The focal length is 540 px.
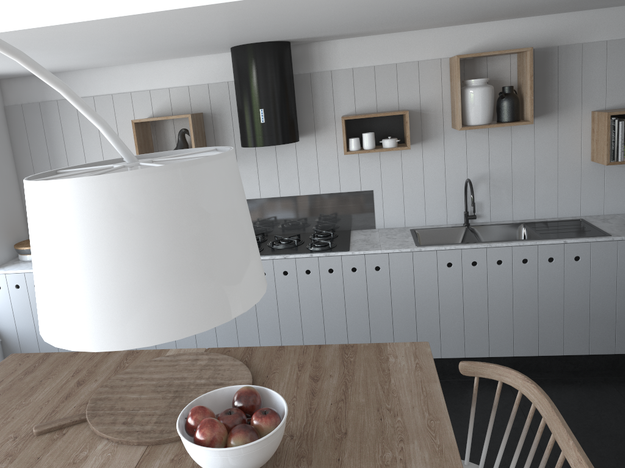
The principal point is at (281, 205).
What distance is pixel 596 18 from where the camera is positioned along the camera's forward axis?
3.57 meters

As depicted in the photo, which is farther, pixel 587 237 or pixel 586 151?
pixel 586 151

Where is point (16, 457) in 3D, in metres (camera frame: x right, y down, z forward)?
(-0.83, 0.80, 1.70)

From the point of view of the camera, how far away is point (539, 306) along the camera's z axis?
3.43 metres

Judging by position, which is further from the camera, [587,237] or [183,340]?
[183,340]

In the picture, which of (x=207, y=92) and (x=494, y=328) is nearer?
(x=494, y=328)

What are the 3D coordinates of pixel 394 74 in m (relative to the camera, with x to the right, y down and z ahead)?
(0.80, -0.92, 3.81)

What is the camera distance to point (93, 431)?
1795 mm

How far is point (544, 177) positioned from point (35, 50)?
3.35 metres

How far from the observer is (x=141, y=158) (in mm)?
1241

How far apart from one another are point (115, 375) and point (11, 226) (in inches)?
103

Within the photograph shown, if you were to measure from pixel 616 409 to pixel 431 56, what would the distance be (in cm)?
247

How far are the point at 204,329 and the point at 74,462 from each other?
1.05 m

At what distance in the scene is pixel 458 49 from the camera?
3.73m

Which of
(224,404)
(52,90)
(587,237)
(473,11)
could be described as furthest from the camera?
(52,90)

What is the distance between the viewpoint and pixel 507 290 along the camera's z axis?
136 inches

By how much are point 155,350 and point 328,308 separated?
154 centimetres

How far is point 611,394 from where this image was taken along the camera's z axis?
321 centimetres

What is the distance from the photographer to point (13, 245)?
4.29 metres

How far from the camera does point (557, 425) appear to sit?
1.52m

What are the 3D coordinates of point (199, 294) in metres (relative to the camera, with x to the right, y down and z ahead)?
(-0.14, 0.15, 0.91)

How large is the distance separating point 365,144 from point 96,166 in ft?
8.93

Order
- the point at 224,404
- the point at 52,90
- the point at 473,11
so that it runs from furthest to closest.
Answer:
the point at 52,90 → the point at 473,11 → the point at 224,404
